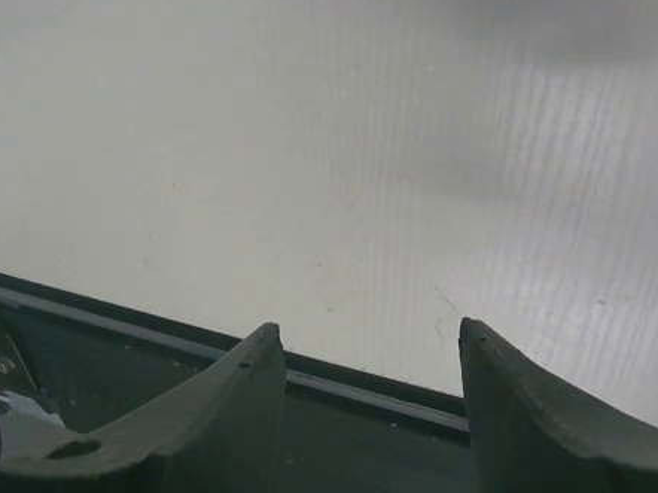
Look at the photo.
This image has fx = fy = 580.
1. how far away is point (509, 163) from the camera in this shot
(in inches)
8.8 inches
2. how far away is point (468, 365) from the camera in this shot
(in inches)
5.4 inches
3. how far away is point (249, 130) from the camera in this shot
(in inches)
10.4 inches
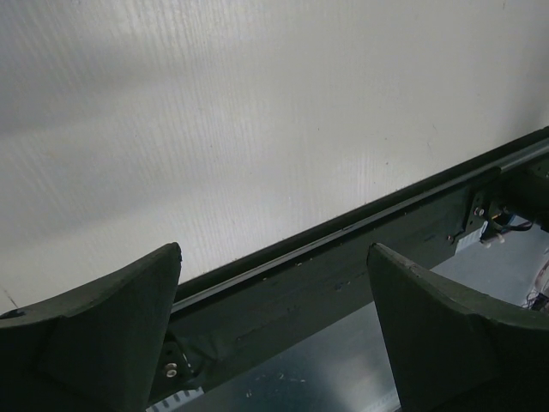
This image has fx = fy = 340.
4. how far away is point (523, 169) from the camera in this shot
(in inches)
18.9 inches
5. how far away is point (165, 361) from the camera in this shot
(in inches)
12.4 inches
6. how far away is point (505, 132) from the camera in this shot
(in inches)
16.9 inches
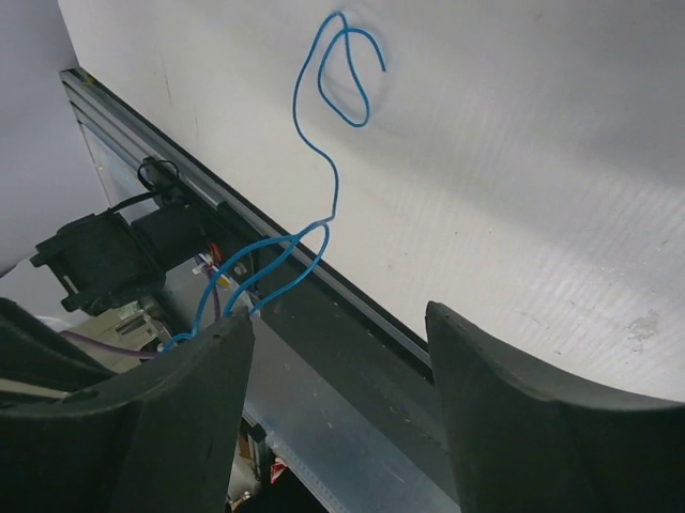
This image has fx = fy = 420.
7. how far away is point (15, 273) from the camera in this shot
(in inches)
13.7 inches
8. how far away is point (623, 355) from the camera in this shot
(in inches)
7.8 inches
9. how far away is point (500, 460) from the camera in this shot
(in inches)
3.3 inches
